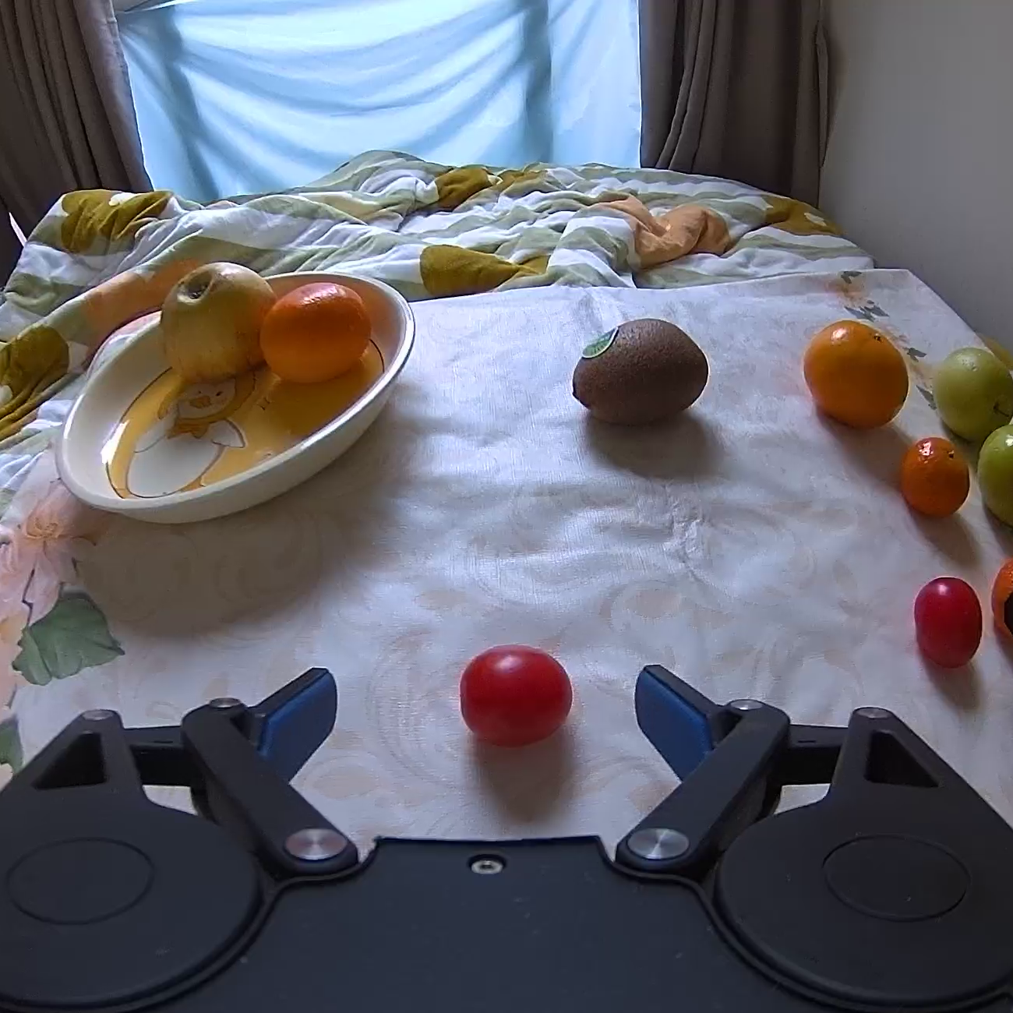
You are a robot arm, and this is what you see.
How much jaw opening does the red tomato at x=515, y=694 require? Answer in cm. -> 3 centimetres.
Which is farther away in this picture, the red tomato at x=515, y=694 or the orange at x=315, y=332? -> The orange.
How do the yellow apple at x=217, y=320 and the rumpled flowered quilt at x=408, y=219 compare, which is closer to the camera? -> The yellow apple.
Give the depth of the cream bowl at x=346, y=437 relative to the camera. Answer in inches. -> 9 inches.
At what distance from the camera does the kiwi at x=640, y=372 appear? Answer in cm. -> 23 centimetres.
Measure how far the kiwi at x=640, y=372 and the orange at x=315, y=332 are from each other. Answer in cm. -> 15 centimetres.
